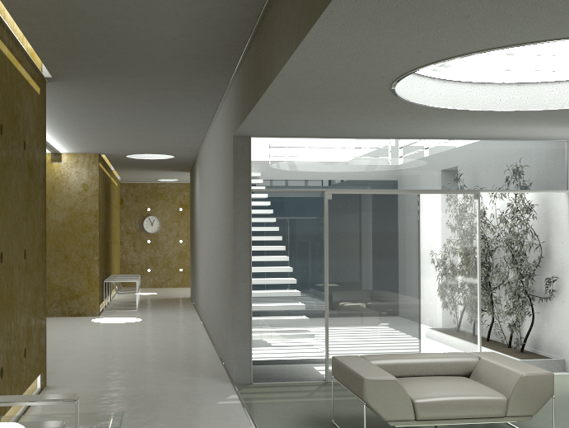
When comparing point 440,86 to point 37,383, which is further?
point 37,383

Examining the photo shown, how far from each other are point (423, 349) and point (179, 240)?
15368 mm

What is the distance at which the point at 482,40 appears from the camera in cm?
419

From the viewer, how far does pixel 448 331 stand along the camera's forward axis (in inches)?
326

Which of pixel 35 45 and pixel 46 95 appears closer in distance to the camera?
pixel 35 45

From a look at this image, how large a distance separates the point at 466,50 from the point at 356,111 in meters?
2.15

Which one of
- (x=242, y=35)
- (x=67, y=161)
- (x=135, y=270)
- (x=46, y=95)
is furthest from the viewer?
(x=135, y=270)

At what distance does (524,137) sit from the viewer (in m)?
8.36

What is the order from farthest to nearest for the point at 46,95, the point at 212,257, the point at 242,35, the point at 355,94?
1. the point at 212,257
2. the point at 46,95
3. the point at 242,35
4. the point at 355,94

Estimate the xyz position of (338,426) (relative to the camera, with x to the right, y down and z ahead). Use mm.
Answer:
(446, 1774, 6094)

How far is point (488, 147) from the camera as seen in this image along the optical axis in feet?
27.8

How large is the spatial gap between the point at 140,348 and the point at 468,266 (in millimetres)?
4817

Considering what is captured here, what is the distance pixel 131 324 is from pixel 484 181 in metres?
7.38

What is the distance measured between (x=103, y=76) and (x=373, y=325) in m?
3.98

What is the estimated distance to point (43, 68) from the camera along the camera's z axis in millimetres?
7650

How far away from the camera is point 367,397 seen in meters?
5.31

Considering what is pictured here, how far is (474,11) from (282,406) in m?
4.39

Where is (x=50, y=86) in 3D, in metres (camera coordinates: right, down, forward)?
(-2.63, -1.43, 8.11)

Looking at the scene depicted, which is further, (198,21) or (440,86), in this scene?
(440,86)

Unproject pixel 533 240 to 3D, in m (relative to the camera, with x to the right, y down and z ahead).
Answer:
(2.88, 0.31, 8.62)

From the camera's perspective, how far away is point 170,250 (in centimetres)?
2272

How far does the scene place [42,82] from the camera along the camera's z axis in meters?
7.64

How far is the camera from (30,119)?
694cm
